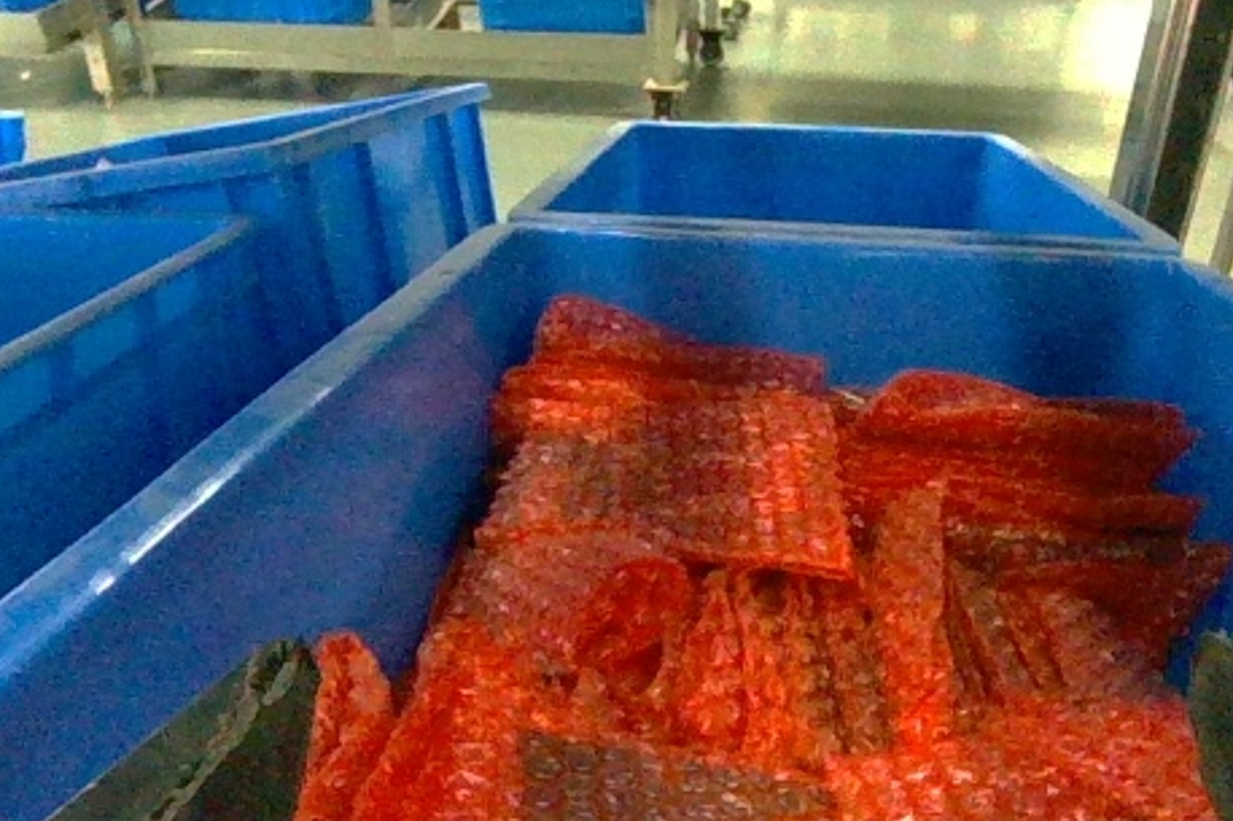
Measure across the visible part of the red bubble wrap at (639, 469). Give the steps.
Physical size ≈ 14.1 cm
Edges: (516, 459), (838, 487)
Size in the image = √((838 - 516)² + (487 - 459)²) = 323 px
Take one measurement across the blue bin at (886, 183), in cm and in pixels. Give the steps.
Physical size ≈ 35.8 cm
Edges: (563, 170), (1098, 193)
Size in the image = √((1098 - 563)² + (193 - 170)²) = 535 px
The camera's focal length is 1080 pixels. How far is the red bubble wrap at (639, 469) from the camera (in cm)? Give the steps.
Distance = focal length · physical size / size in the image = 1080 · 14.1 / 323 = 47.1 cm
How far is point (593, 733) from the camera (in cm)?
29.4
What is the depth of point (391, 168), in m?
0.792
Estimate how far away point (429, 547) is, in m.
0.428
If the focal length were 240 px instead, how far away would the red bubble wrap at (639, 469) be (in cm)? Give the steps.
Distance = focal length · physical size / size in the image = 240 · 14.1 / 323 = 10.5 cm
